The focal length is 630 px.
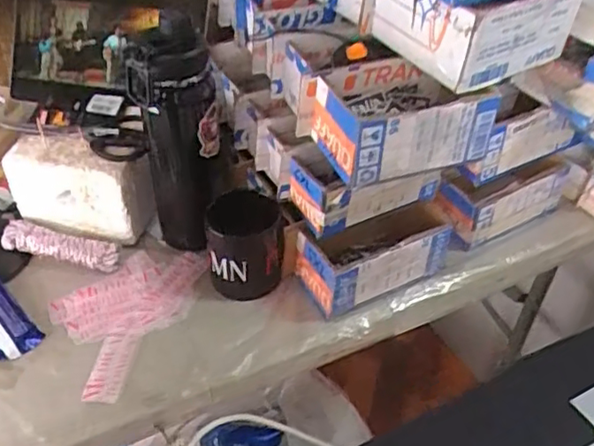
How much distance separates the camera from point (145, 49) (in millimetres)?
596

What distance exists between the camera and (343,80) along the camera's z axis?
2.000ft

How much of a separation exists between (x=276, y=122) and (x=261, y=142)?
3.1 centimetres

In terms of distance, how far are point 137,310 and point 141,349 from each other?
0.181 ft

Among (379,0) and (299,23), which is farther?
(299,23)

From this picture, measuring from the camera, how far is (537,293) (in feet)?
3.443

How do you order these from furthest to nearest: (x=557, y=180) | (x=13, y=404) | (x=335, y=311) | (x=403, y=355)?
1. (x=403, y=355)
2. (x=557, y=180)
3. (x=335, y=311)
4. (x=13, y=404)

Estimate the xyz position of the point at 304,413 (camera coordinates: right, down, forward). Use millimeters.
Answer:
(11, 279, 925)

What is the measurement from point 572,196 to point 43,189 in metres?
0.648

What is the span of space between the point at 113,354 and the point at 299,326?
0.634 feet

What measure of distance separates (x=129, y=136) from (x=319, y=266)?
0.261m

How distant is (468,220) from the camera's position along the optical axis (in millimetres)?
735

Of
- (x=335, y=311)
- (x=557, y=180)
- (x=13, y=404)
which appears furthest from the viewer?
(x=557, y=180)

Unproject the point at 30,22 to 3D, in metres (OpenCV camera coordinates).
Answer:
(-0.370, -0.278, 0.875)

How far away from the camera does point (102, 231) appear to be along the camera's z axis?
2.424 ft

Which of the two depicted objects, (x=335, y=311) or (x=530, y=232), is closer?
(x=335, y=311)

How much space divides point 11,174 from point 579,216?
70.7cm

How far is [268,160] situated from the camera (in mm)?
706

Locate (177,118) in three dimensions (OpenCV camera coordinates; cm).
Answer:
(-12.6, -11.0, 66.5)

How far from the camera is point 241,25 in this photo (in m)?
0.768

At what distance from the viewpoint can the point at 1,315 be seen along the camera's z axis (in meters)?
0.674

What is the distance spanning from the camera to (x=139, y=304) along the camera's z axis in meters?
0.693

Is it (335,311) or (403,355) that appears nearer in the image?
(335,311)
